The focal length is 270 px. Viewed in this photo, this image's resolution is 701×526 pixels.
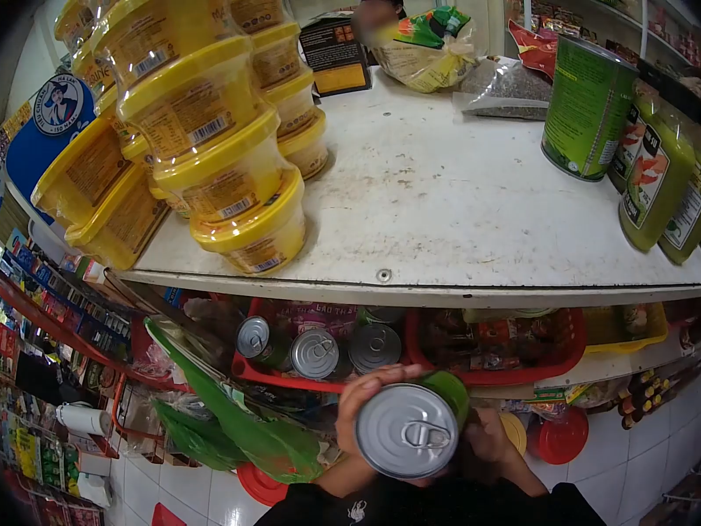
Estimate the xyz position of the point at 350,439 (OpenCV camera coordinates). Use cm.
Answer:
(-0.1, 13.3, 17.3)

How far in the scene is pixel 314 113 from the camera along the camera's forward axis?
19.3 cm

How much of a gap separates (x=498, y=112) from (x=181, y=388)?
3.018 ft

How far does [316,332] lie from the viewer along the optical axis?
390 millimetres

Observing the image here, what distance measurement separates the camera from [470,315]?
38.8 cm

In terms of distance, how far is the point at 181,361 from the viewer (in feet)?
1.189

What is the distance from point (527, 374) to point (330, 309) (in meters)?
0.384

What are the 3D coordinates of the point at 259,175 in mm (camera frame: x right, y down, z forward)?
(-46, -44, 127)

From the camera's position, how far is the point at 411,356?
0.358m

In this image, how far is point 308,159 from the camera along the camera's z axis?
0.681 ft

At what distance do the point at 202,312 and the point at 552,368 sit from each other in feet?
1.963

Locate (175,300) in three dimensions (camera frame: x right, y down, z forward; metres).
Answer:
(-0.403, 0.084, 0.524)

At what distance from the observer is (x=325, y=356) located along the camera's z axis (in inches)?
14.63

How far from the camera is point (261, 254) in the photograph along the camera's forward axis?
0.148 m

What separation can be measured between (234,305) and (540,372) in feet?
1.795

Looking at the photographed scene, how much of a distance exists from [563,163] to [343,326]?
42.8cm

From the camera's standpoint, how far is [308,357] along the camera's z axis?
37.5cm
